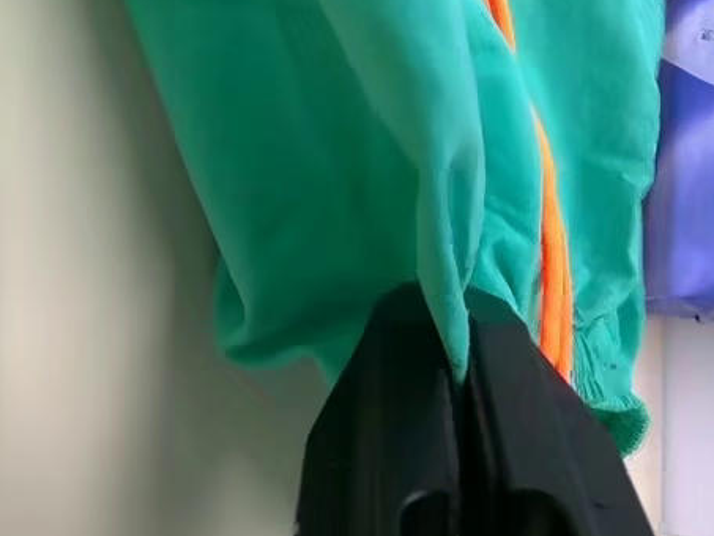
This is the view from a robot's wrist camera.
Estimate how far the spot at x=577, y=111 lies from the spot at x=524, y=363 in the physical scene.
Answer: 136 mm
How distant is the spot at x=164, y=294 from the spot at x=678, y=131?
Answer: 418 mm
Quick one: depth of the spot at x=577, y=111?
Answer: 182 mm
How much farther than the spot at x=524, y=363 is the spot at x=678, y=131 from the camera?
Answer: 345 mm
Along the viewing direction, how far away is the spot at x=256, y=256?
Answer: 87 mm
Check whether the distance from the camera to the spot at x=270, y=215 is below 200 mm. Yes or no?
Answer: yes
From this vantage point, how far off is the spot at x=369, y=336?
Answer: 70 mm
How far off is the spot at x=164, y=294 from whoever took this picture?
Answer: 88 mm
